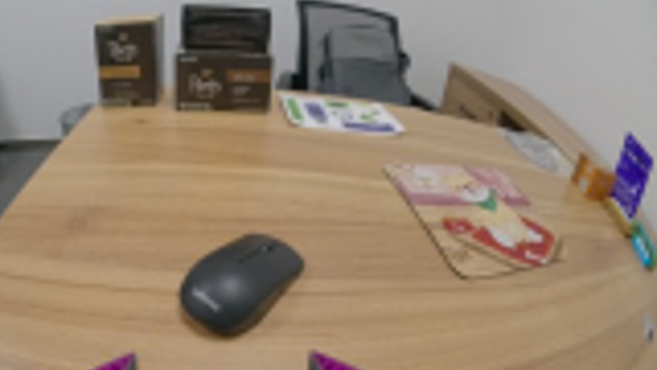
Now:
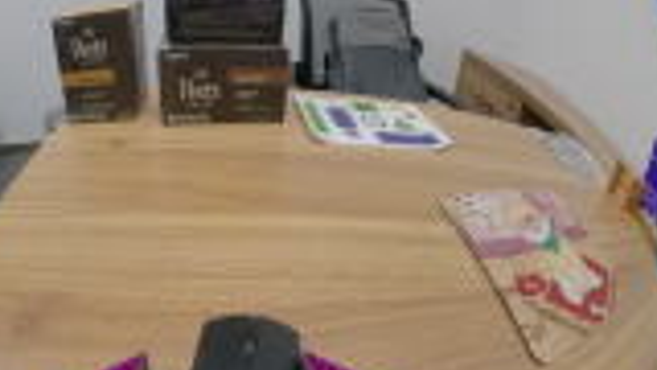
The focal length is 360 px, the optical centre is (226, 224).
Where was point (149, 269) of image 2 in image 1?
[165, 194]
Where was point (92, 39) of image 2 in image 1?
[125, 42]
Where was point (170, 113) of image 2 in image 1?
[182, 101]
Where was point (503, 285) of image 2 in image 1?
[429, 222]
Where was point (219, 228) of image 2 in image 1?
[214, 173]
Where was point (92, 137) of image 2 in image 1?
[121, 117]
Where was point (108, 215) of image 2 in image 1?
[136, 164]
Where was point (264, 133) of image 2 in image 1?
[253, 119]
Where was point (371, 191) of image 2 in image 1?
[329, 158]
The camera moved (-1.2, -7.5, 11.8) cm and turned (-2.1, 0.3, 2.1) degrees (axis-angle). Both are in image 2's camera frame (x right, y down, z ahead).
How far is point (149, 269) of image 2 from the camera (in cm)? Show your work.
In image 1: (165, 194)
Lens distortion: small
With the camera's turn undone = (165, 194) rotated by (2.1, -0.3, -2.1) degrees = (162, 183)
Disparity in y = 183 - 269 = -86 px
Pixels from centre = 183 - 224 = -41 px
Depth = (focal length * move down - pixels from centre * move ahead) / disparity = (360 * (-7.5) - (-41) * 11.8) / (-86) = (-2700 - (-483.8)) / (-86) = -2216.2 / (-86) = 25.8 cm
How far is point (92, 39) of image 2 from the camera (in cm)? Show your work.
In image 1: (125, 42)
Lens distortion: too large to triangulate
Depth by eye ~ 35.3 cm
